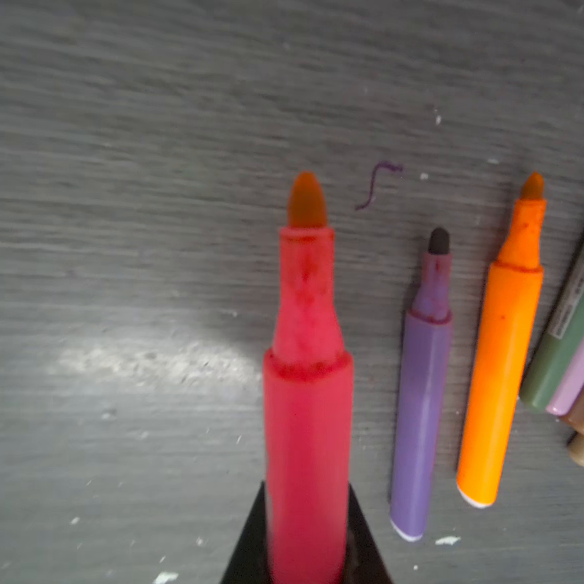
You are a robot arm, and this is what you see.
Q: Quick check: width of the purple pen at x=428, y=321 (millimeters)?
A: 15 millimeters
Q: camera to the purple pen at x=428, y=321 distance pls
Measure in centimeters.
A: 10.7 centimeters
